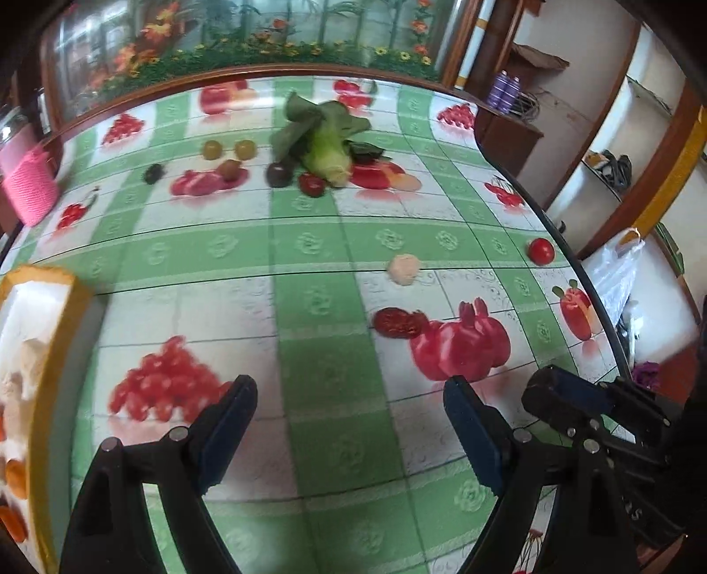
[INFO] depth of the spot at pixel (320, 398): 0.144m
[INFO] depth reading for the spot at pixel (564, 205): 0.889m
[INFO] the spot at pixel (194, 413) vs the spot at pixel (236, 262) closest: the spot at pixel (194, 413)
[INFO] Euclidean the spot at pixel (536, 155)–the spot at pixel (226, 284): 1.648m
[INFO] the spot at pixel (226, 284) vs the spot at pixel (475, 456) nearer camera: the spot at pixel (475, 456)
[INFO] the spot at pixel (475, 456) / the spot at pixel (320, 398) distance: 0.091m
